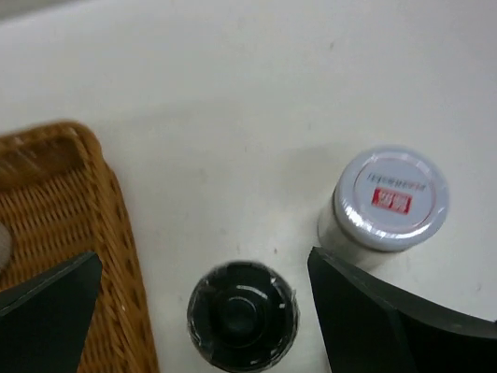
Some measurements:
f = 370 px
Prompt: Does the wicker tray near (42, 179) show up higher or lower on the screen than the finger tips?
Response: Higher.

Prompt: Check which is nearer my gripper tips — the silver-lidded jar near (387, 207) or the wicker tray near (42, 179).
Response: The silver-lidded jar.

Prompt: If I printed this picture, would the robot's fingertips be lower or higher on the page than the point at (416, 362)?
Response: Higher.

